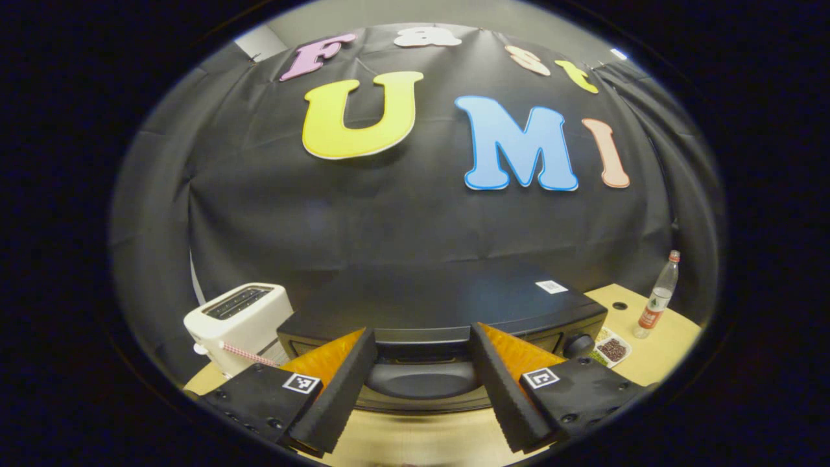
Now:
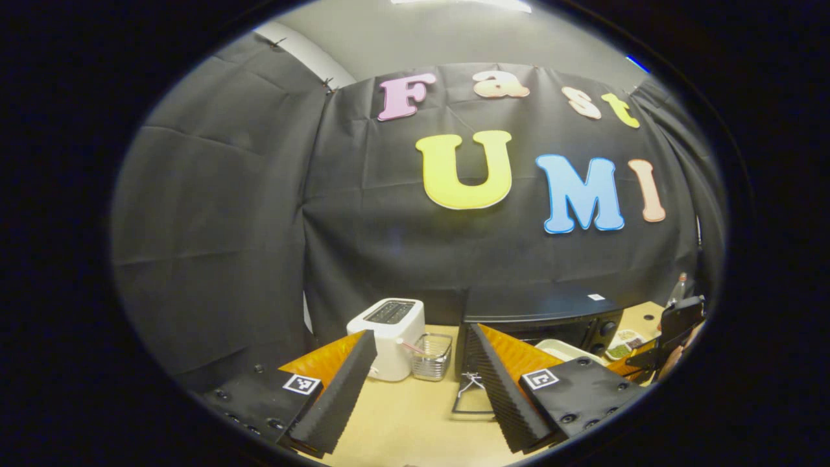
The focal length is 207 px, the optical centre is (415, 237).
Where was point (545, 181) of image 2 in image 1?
[467, 124]
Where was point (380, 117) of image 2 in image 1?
[282, 77]
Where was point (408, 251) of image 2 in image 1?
[280, 222]
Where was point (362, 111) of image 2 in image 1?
[268, 76]
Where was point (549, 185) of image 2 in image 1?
[472, 129]
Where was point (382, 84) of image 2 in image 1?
[300, 49]
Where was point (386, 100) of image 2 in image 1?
[295, 62]
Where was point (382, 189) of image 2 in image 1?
[259, 147]
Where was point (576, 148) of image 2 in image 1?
[514, 96]
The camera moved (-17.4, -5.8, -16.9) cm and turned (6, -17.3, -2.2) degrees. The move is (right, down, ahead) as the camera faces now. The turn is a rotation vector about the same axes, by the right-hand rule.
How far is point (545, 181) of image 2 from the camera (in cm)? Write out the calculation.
Match in image 1: (467, 124)
Lens distortion: too large to triangulate
Depth by eye ≈ 59.1 cm
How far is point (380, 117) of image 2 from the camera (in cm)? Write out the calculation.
Match in image 1: (282, 77)
Lens distortion: too large to triangulate
Depth by eye ≈ 81.6 cm
